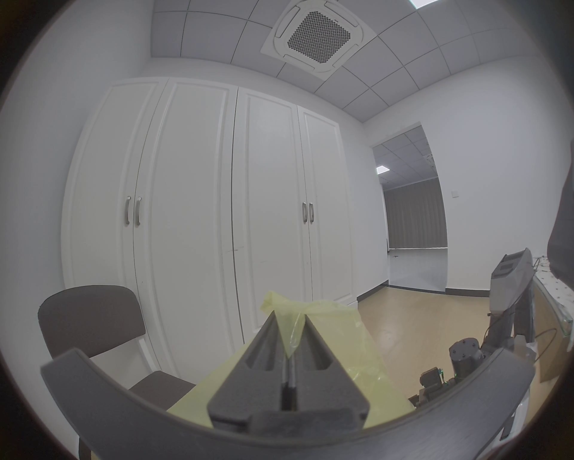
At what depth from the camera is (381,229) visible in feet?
7.281

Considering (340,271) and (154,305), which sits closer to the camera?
(154,305)

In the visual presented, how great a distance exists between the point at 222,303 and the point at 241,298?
0.275 feet

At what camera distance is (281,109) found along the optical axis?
2.600 ft

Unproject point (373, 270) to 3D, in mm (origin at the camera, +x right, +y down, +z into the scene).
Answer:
(1271, 582, 2043)

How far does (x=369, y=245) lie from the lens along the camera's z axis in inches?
79.13

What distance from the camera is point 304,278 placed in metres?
0.786

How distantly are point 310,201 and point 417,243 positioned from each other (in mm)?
6733

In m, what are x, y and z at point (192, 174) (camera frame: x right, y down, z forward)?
(-0.387, -0.229, 0.555)

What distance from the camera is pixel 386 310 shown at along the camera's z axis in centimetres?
149.4

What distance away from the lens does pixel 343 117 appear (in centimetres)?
204.5

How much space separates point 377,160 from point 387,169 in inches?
33.78

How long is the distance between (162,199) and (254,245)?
0.425 m

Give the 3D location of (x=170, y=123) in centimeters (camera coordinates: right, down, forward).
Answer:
(-51.6, -47.6, 50.3)

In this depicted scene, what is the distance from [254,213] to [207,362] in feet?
2.326

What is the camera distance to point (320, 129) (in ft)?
3.066

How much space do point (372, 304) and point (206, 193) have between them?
2.122 m

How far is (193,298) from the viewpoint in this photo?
523 millimetres

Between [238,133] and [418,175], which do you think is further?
[418,175]

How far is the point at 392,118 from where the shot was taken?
184.0cm

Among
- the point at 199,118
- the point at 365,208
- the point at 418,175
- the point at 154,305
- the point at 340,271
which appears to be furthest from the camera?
the point at 418,175

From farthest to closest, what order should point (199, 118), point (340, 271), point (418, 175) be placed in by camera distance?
point (418, 175)
point (340, 271)
point (199, 118)

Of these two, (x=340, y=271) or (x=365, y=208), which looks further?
(x=365, y=208)
